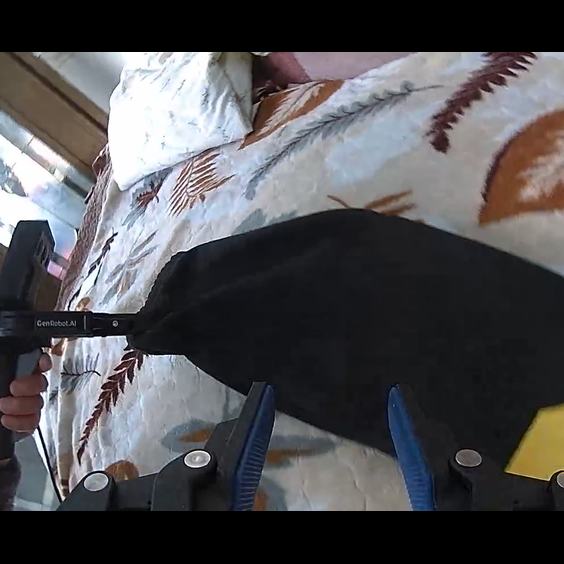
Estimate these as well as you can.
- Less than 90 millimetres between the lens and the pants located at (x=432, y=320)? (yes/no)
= no
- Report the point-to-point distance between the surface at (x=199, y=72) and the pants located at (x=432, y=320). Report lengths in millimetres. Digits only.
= 489
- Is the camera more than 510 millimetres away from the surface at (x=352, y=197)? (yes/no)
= no
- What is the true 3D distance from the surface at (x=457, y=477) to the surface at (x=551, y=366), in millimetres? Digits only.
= 111
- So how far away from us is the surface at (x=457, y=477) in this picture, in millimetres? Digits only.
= 64
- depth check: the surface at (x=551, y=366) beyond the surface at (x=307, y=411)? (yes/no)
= no
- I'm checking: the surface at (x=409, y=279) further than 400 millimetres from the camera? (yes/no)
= no
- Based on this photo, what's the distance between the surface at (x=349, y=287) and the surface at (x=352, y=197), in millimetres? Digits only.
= 105
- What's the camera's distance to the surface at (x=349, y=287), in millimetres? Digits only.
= 222
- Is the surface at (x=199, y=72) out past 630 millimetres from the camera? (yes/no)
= no
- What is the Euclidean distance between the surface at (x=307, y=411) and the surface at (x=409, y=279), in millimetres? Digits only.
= 104
